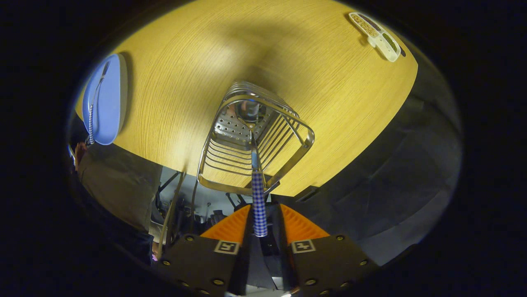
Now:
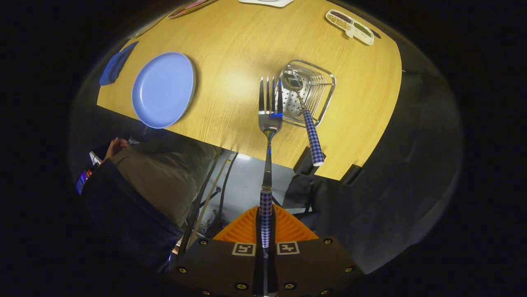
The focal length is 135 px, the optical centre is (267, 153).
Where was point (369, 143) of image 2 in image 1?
[334, 168]
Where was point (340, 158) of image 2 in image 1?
[298, 180]
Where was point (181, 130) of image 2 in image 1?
[121, 144]
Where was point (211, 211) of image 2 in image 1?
[169, 194]
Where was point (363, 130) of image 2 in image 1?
[332, 158]
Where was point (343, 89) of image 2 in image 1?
[327, 113]
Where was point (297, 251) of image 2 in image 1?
on the gripper
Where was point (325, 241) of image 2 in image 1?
on the gripper
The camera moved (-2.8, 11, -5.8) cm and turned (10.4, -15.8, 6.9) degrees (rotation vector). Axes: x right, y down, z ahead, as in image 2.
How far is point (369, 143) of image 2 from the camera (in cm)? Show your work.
Match in image 1: (334, 168)
Lens distortion: too large to triangulate
Depth by eye: about 31.9 cm
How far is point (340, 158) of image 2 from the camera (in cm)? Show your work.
Match in image 1: (298, 180)
Lens distortion: too large to triangulate
Depth by eye: about 34.5 cm
